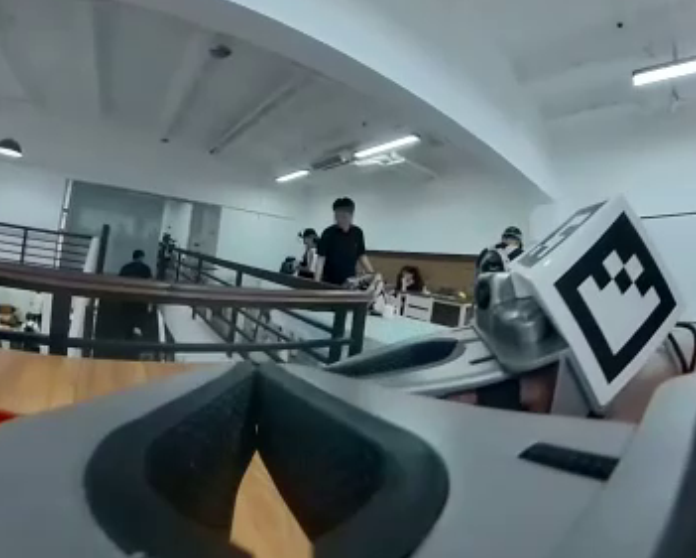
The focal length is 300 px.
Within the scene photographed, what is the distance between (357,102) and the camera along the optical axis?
13.582 ft

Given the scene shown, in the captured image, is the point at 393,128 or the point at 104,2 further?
the point at 393,128

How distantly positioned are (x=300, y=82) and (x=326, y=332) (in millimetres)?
3489

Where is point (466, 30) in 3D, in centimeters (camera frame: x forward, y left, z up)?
(224.6, -126.5, 215.1)

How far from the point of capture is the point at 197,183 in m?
5.403

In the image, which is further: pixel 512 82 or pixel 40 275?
pixel 512 82

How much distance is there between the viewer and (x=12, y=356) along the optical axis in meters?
0.498

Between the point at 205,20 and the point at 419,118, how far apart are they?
152.7 cm

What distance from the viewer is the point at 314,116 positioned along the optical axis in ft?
15.082

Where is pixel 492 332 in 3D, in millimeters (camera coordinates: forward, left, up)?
(183, -86, -33)

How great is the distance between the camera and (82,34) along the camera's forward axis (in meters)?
1.935

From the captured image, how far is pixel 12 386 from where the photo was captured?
0.408m

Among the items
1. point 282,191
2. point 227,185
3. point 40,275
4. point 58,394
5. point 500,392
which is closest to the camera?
point 500,392

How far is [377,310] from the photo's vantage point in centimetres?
259.0

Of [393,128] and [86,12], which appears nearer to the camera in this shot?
[86,12]

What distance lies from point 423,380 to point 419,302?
356.7 cm

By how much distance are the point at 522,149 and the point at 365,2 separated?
2.343 meters

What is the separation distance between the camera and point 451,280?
17.452 ft

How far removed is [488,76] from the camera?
98.59 inches

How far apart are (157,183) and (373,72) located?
5.358 metres

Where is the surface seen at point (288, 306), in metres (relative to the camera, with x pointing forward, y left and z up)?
(1.279, 0.247, -0.123)

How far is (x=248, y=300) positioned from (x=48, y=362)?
2.376ft

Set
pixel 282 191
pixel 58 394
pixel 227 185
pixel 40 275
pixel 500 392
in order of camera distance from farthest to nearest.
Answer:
pixel 282 191 → pixel 227 185 → pixel 40 275 → pixel 58 394 → pixel 500 392
